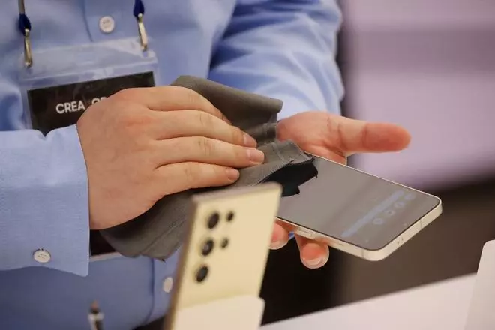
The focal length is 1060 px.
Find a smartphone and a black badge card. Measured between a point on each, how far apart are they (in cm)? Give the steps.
Smartphone: pixel (352, 208), depth ~ 94.5 cm
Black badge card: pixel (76, 99), depth ~ 103.9 cm
Gap across the image ~ 28.3 cm
Depth gap = 103.9 - 94.5 = 9.4 cm
Distance = sqrt(gap across the image**2 + depth gap**2) = sqrt(28.3**2 + 9.4**2) = 29.8 cm
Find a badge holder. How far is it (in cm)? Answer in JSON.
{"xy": [80, 79], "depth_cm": 104.1}
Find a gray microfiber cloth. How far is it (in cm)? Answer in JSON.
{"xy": [175, 206], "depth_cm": 90.6}
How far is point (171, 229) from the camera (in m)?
0.908
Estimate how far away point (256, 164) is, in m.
0.935
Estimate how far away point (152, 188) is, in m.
0.896
